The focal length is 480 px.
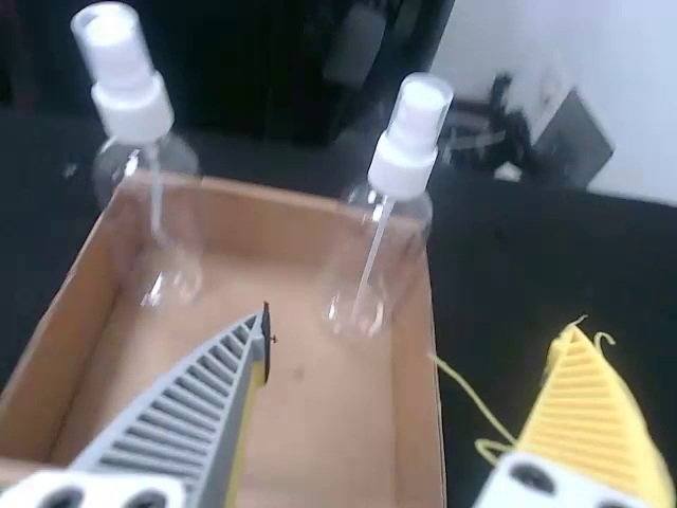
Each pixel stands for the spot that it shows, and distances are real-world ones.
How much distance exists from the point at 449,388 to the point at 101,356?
0.171m

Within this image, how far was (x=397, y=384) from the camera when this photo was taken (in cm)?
23.5

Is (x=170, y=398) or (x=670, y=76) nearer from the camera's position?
(x=170, y=398)

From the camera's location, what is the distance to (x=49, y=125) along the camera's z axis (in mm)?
333

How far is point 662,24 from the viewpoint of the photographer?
1.020 meters

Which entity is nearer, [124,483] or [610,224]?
[124,483]

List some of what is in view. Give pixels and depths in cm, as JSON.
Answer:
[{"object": "cardboard box", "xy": [302, 414], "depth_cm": 22.5}]

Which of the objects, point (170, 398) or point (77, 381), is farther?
point (77, 381)

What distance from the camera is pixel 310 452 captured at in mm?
214

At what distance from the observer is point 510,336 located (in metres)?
0.274

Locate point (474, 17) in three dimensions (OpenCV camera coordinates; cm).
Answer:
(48.9, -75.0, 158.6)

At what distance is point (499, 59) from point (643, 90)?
2.058ft

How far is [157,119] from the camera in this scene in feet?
0.559

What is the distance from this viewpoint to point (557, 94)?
1.382 metres

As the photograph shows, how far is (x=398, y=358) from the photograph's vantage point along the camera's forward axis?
24.1cm

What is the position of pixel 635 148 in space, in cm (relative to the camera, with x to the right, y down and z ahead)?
(68.5, -21.6, 106.8)

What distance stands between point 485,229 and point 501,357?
0.098m

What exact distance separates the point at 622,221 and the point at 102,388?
0.357 meters
